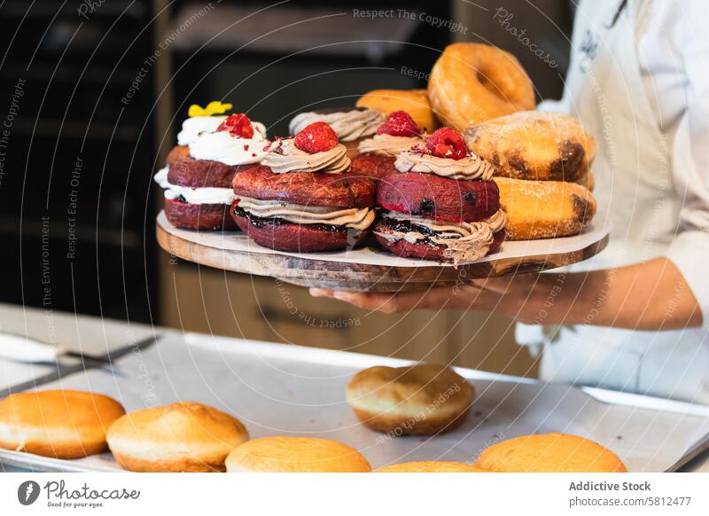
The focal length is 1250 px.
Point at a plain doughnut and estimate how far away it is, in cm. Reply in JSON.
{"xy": [175, 439], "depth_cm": 85.7}
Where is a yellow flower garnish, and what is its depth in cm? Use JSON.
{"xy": [208, 109], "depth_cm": 93.2}
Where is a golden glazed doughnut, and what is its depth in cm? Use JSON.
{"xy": [549, 455], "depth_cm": 81.5}
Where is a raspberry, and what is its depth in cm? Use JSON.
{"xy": [399, 125], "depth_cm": 87.4}
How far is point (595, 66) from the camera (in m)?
1.140
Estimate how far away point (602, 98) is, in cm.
114.2
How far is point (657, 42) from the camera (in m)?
1.022
